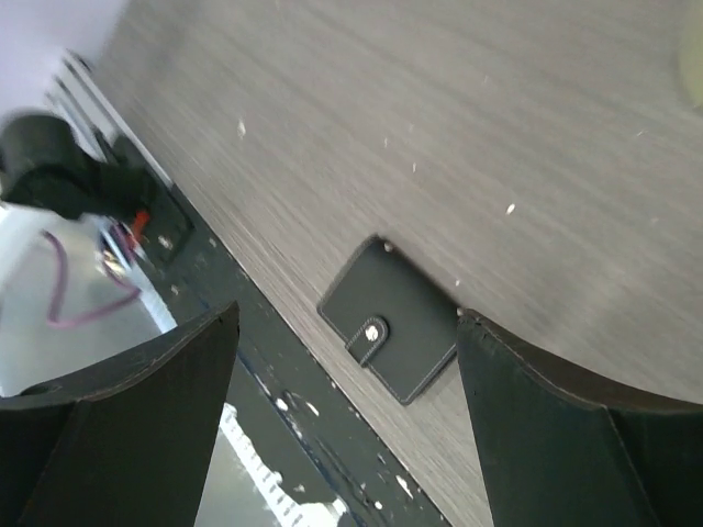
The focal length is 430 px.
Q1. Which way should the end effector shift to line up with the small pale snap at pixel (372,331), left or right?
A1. Right

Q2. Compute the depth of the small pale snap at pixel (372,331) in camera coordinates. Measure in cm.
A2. About 31.7 cm

